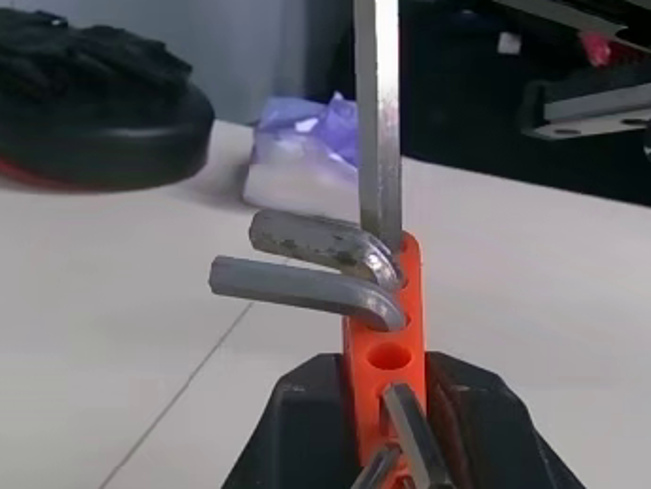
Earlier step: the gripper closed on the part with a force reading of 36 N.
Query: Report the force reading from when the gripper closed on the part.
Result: The force reading was 36 N when the gripper closed on the part.
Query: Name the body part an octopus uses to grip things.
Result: An octopus grips things with the suckers on its arms.
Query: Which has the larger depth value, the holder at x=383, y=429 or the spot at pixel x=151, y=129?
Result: spot at pixel x=151, y=129
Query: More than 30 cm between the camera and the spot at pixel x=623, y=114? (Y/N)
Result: N.
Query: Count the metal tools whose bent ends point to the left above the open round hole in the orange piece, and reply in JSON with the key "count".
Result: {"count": 2}
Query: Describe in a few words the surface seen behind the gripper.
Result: A pale, smooth surface with a thin dark seam
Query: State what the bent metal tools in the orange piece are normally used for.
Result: They are normally used for turning screws and bolts that have hexagonal sockets.
